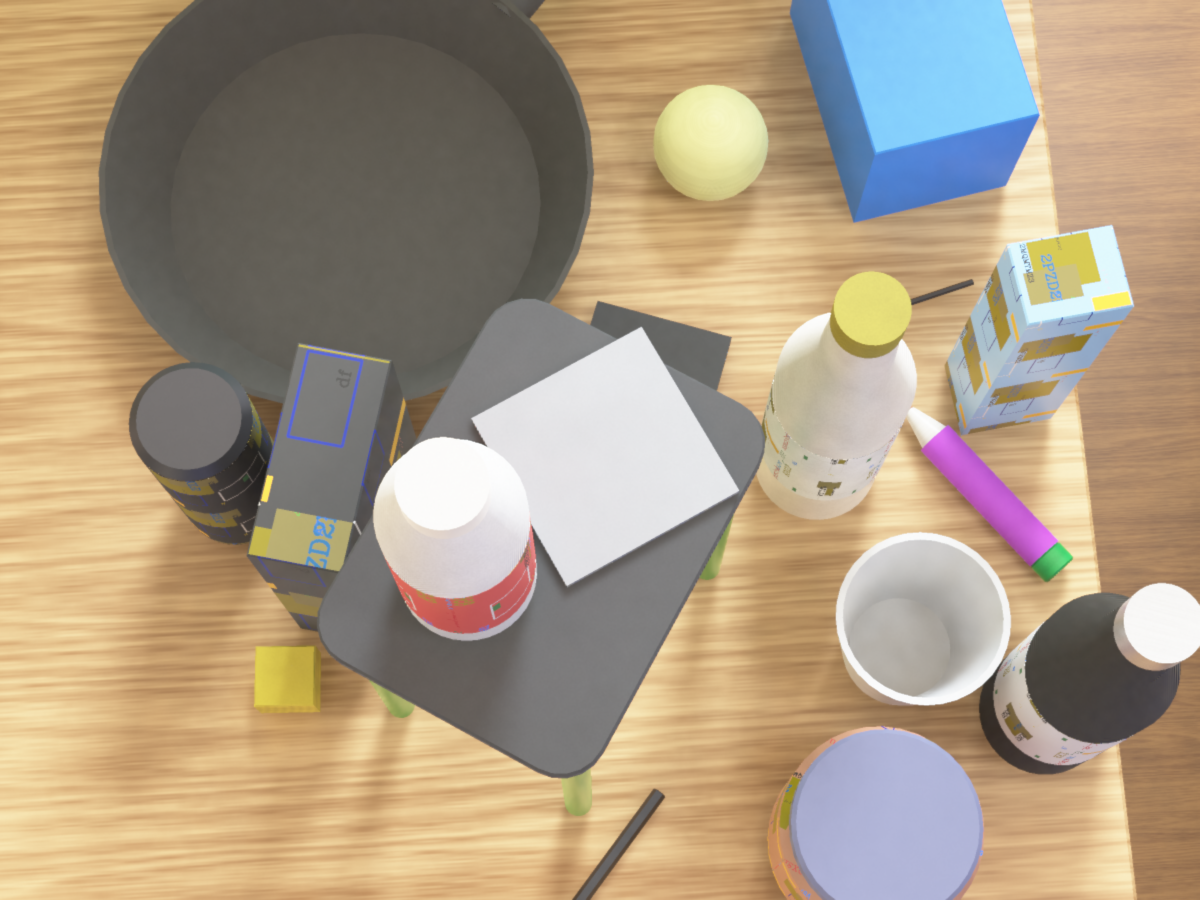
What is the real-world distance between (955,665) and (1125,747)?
2.870 ft

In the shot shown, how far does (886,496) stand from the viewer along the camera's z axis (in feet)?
3.466

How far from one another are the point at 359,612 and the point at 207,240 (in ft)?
1.106

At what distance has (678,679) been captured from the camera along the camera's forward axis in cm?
103.3

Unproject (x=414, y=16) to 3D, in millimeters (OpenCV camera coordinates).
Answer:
(-94, -220, 1104)

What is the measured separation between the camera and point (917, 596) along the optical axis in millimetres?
1033

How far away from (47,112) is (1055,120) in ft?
3.684

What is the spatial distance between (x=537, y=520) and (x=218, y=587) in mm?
280

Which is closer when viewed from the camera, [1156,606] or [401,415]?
[1156,606]

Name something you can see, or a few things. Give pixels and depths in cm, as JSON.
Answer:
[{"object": "can", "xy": [203, 447], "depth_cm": 92.4}, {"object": "ball", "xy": [710, 142], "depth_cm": 104.5}]

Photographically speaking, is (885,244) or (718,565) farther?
(885,244)

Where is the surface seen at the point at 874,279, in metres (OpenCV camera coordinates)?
(0.106, -0.066, 0.841)

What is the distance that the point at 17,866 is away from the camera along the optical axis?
1.011 meters

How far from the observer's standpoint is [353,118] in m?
1.103

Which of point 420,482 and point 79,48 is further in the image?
point 79,48

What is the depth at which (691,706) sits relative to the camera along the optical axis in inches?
40.55

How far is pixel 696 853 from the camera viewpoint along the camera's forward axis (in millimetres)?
1012

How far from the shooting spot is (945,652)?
103.3cm
